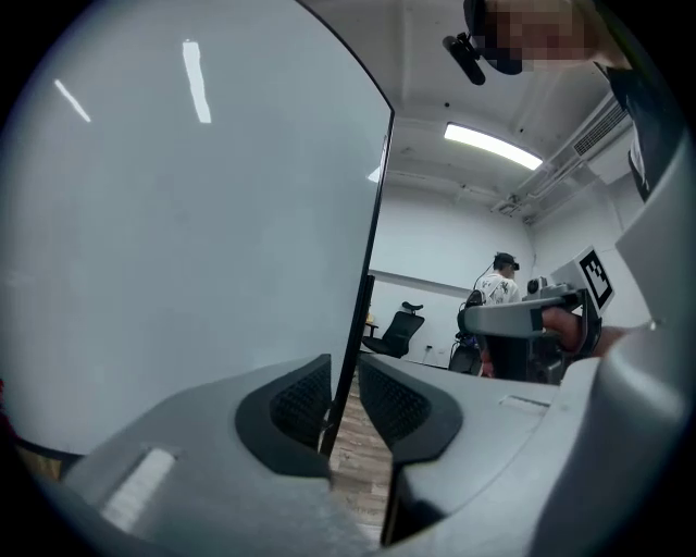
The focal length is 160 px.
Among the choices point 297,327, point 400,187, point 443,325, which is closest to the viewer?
point 297,327

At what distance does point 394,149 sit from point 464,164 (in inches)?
46.40

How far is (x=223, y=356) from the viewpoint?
0.157 m

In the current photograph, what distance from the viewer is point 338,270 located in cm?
30.4

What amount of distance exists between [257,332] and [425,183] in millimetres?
3205

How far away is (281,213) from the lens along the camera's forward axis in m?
0.200

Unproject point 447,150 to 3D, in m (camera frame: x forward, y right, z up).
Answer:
(1.877, 1.513, 1.883)

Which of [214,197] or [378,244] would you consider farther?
[378,244]

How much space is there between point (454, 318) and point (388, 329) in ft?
3.748

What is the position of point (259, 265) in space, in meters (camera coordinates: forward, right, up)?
(0.187, -0.107, 0.012)

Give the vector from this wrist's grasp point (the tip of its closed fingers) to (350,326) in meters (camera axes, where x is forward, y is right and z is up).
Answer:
(0.248, 0.001, -0.062)

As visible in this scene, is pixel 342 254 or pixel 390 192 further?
pixel 390 192

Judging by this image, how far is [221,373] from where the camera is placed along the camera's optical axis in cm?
15.4

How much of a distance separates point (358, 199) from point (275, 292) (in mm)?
245

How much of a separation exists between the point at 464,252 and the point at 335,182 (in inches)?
117.75

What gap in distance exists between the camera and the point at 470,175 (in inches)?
84.07

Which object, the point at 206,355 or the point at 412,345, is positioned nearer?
the point at 206,355

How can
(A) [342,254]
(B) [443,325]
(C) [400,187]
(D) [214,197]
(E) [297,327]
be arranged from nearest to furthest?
1. (D) [214,197]
2. (E) [297,327]
3. (A) [342,254]
4. (B) [443,325]
5. (C) [400,187]

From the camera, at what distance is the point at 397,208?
9.027 feet

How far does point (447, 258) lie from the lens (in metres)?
2.503

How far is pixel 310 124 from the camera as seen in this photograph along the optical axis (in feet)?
0.666

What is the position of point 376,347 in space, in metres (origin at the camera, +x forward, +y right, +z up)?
(2.027, 0.393, -0.944)

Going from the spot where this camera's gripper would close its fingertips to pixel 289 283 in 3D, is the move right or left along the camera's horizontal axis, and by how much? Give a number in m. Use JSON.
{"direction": "left", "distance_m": 0.089}

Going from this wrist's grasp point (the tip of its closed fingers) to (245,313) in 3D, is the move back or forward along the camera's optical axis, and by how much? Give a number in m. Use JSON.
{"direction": "forward", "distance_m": 0.068}

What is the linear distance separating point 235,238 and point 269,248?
4.3 centimetres

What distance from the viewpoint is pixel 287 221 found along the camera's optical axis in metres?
0.209

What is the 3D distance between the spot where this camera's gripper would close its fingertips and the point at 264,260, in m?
0.155
